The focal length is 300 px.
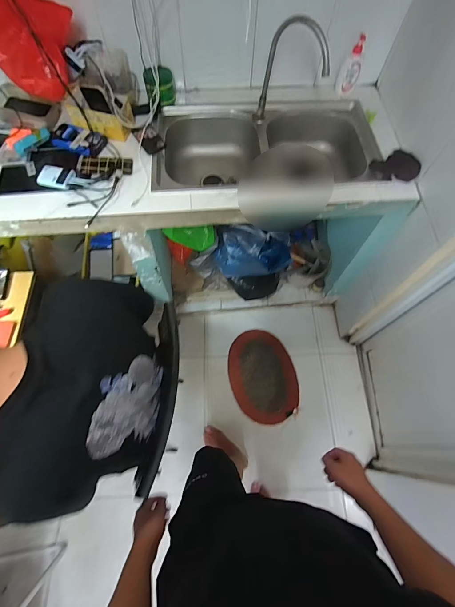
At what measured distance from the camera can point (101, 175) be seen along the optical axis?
92.6 centimetres

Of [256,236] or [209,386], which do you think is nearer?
[256,236]

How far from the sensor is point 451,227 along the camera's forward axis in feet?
2.784

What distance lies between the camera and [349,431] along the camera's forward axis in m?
1.387

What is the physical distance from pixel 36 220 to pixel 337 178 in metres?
1.061

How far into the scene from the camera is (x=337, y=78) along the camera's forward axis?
1069mm

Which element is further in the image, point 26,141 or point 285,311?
point 285,311

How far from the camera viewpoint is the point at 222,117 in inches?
42.30

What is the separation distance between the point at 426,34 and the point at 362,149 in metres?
0.317

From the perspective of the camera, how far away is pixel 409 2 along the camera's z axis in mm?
888

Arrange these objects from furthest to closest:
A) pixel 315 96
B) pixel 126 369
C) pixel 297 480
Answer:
1. pixel 297 480
2. pixel 315 96
3. pixel 126 369

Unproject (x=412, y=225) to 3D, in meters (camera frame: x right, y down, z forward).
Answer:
(0.581, -0.245, 0.947)

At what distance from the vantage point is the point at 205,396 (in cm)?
146.4

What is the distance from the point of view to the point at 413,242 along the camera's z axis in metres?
0.968

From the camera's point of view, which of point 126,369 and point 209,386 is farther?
point 209,386

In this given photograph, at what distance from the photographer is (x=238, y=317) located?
158.6cm

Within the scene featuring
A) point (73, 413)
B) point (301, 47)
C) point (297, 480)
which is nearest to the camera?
point (73, 413)

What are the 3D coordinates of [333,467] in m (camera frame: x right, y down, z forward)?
(0.224, 0.346, 0.636)

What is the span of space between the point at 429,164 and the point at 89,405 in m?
1.078

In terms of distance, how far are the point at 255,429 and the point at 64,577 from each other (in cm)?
91.0

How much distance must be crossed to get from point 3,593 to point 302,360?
1.499m

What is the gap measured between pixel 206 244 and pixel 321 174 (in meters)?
0.547

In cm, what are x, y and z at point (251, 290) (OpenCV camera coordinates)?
(12.3, -6.4, 152.4)
